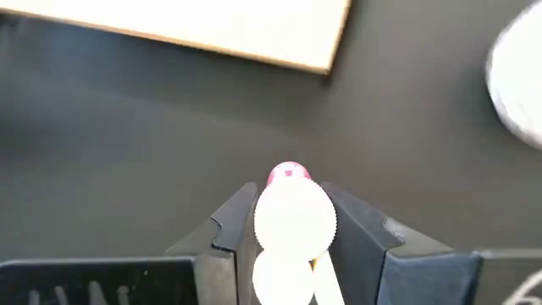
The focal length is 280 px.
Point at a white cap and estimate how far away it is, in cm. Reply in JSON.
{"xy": [294, 213], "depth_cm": 8.9}
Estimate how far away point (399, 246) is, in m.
0.060
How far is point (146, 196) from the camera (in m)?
0.310
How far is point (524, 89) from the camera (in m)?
0.242
